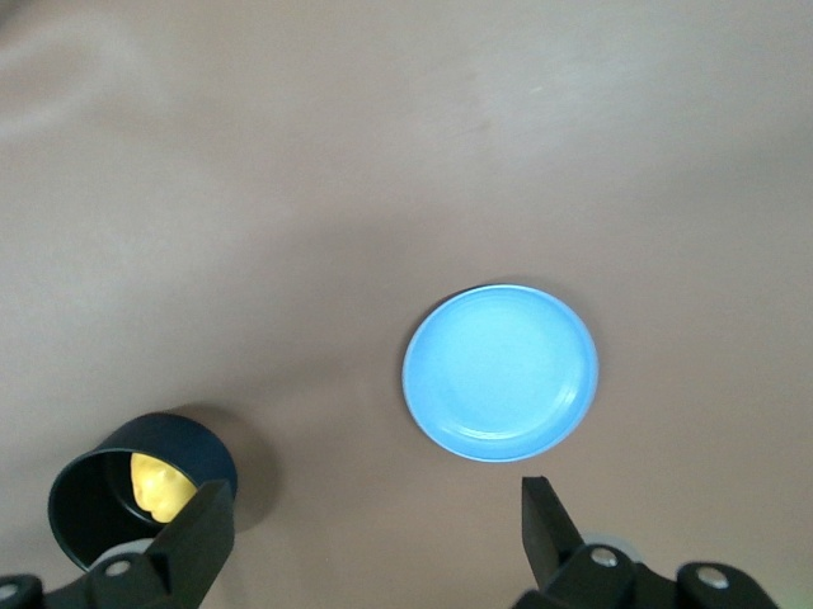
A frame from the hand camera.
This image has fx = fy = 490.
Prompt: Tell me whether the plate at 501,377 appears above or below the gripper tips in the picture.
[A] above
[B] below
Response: A

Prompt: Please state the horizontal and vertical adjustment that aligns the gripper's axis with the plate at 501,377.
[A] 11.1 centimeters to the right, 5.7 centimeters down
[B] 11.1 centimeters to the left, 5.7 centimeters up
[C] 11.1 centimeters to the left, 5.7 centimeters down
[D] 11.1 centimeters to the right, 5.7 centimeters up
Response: A

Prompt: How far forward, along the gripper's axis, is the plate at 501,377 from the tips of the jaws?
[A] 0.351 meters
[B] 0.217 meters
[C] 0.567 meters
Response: A

